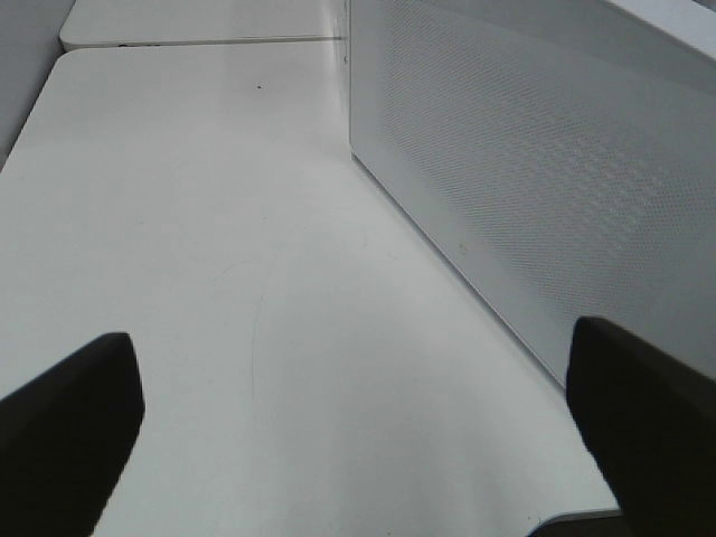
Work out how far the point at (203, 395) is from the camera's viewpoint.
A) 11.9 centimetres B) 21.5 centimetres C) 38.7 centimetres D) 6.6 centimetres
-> C)
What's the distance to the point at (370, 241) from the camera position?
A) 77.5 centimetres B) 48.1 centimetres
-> B)
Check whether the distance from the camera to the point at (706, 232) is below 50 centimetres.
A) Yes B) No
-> A)
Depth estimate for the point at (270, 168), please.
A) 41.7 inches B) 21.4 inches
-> B)
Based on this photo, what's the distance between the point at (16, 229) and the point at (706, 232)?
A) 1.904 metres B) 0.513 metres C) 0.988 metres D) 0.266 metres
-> B)
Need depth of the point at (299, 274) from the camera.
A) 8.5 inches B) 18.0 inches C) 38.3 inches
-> B)
